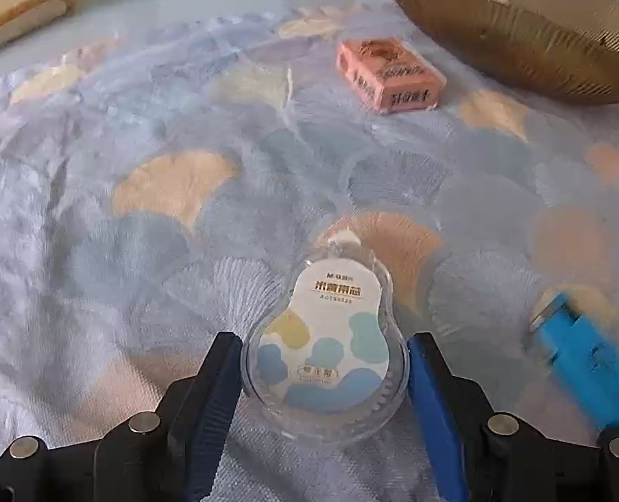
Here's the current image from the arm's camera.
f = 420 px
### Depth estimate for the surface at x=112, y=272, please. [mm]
I'd estimate 149 millimetres.

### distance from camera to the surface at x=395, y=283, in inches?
Somewhere near 6.2 inches.

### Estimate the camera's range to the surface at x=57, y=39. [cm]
Maybe 27.2 centimetres.

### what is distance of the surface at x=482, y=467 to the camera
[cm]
6.8 centimetres, roughly.

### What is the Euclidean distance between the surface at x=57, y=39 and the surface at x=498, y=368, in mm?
Around 378 millimetres.

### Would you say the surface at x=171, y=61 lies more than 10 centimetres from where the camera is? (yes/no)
yes

